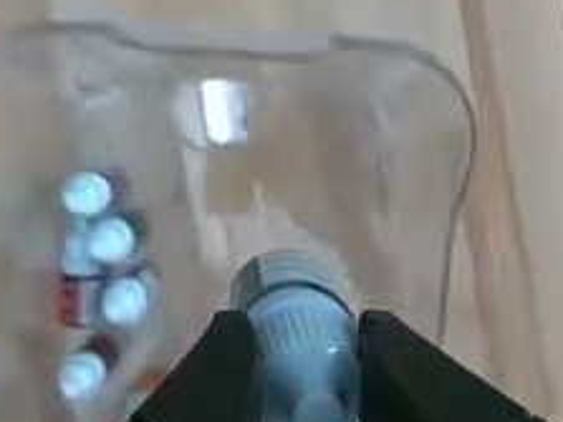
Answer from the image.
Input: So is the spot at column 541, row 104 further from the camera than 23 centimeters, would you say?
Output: Yes.
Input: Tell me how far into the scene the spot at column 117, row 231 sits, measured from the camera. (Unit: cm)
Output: 33.9
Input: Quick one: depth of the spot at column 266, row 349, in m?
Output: 0.093
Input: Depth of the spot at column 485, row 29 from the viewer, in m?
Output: 0.361
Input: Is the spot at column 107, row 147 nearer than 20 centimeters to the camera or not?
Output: No.
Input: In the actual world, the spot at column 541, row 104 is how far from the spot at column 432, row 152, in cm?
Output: 5.1
